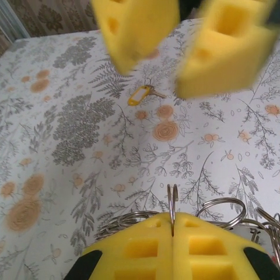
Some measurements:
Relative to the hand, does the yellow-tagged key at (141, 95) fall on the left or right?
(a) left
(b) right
(a)
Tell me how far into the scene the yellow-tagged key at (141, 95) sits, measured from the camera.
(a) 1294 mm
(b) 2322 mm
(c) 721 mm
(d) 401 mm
(d)
